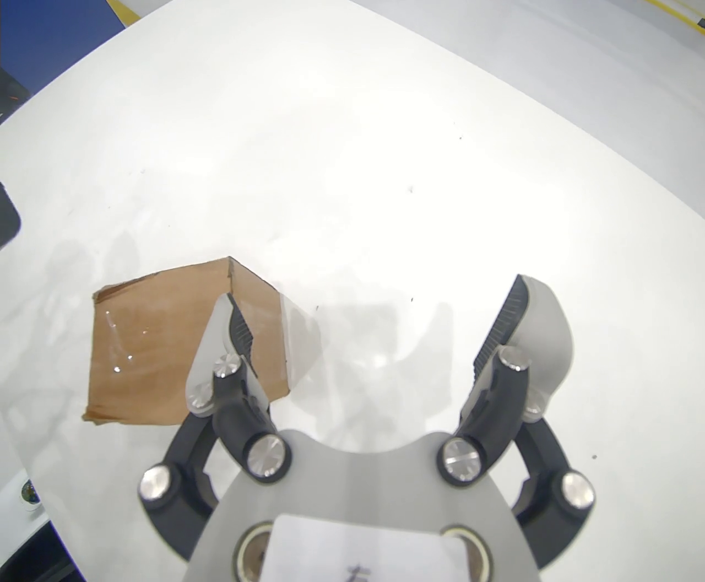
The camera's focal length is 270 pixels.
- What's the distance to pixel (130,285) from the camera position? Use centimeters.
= 13.9
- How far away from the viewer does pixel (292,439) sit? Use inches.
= 2.4
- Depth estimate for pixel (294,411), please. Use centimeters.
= 19.7
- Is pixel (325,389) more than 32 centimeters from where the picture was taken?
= no
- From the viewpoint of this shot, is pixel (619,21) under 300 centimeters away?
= yes
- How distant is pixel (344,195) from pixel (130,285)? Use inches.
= 7.1
